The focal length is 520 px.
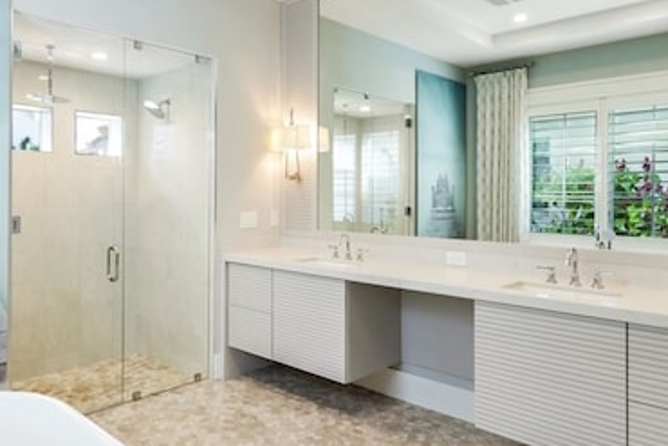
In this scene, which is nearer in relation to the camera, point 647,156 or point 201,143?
point 647,156

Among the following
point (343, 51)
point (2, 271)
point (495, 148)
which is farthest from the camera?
point (343, 51)

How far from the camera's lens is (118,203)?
325 centimetres

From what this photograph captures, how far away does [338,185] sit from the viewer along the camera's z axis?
3.83 meters

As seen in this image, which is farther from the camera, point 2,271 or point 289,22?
point 289,22

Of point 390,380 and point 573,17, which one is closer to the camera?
point 573,17

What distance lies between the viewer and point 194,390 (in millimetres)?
3457

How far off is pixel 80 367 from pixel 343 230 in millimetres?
1997

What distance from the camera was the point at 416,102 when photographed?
331 cm

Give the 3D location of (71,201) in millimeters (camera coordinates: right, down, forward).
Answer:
(-1614, -132, 2982)

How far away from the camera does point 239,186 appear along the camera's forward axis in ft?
12.3

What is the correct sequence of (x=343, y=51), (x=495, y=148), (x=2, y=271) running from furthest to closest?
(x=343, y=51) → (x=495, y=148) → (x=2, y=271)

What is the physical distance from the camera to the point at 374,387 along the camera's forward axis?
3643mm

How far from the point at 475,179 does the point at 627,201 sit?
2.40 feet

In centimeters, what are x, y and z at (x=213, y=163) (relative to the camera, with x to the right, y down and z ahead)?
(-86, -42, 359)

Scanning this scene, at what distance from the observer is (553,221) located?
2.93 metres

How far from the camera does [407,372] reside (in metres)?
3.52

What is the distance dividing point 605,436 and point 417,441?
3.22 ft

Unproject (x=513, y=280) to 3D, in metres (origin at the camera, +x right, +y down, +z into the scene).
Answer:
(0.89, 0.29, 2.86)

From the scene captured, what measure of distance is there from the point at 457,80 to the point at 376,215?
3.34 feet

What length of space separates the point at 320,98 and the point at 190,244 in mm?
1441

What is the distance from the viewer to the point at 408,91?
3335 mm

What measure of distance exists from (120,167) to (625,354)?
9.31 ft
